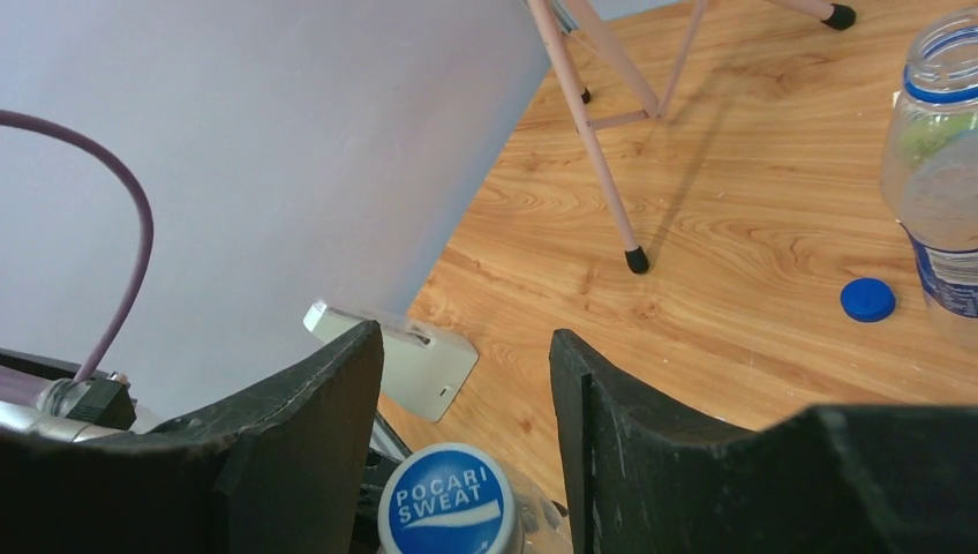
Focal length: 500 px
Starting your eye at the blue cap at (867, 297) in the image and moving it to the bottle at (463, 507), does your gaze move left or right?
left
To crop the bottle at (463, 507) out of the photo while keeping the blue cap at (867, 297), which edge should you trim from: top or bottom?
bottom
